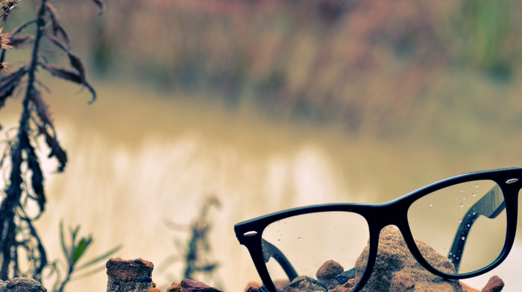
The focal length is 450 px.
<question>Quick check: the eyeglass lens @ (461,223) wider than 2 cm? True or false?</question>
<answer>true</answer>
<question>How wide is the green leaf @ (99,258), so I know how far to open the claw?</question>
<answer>about 0.3 cm</answer>
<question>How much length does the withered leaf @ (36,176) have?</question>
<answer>about 3.9 cm</answer>
